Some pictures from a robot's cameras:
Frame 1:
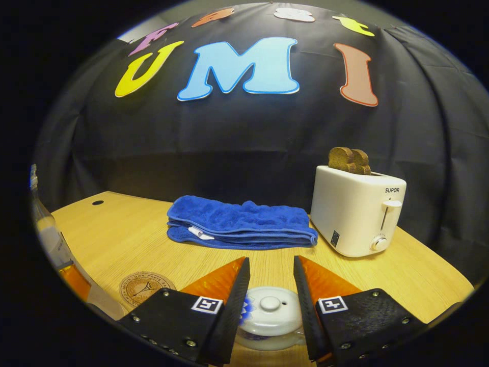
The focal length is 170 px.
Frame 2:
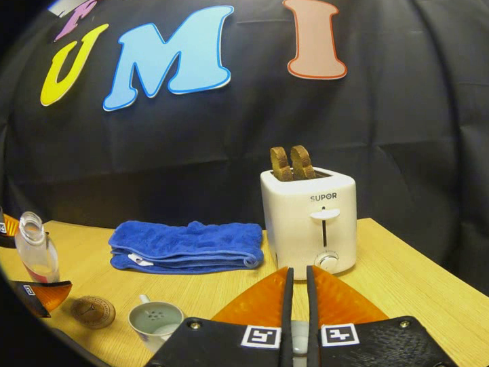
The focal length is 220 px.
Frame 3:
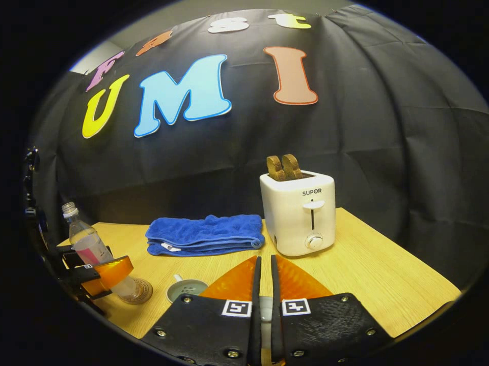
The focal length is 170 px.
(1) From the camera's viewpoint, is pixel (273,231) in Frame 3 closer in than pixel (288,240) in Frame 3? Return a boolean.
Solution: false
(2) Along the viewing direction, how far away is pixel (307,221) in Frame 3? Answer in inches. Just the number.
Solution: 10.1
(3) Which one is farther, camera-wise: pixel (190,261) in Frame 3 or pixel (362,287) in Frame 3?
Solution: pixel (190,261) in Frame 3
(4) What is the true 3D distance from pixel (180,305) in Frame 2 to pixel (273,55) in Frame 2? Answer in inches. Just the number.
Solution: 23.2
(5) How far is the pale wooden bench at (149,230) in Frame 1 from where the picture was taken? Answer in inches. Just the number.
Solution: 12.9
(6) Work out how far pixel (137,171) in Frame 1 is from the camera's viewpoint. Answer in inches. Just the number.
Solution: 19.6
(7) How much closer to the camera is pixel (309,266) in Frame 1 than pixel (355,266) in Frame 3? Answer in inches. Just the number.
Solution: 3.4
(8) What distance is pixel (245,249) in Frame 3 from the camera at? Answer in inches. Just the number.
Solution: 13.4
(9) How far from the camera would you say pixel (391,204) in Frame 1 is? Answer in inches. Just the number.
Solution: 6.7
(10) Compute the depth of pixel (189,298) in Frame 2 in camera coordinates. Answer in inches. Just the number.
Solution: 10.7
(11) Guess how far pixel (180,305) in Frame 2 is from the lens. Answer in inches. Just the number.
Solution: 10.1
